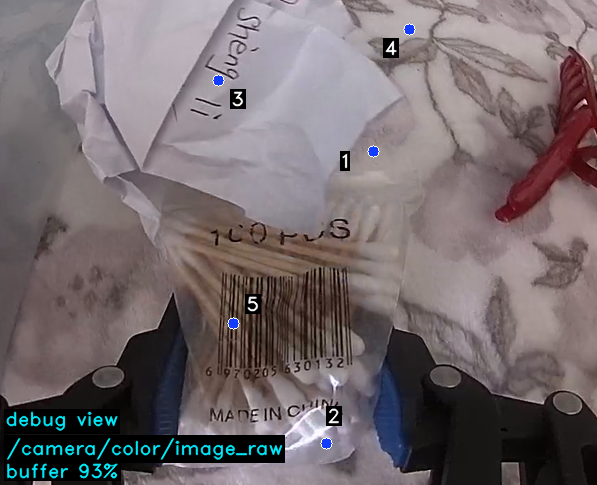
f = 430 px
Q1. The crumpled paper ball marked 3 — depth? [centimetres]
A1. 8cm.

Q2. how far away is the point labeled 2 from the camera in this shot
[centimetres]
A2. 10cm.

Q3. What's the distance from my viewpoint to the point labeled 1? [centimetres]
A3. 16cm.

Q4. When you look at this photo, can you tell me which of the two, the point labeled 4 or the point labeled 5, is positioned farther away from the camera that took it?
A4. The point labeled 4.

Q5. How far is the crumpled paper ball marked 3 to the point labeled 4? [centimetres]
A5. 15cm.

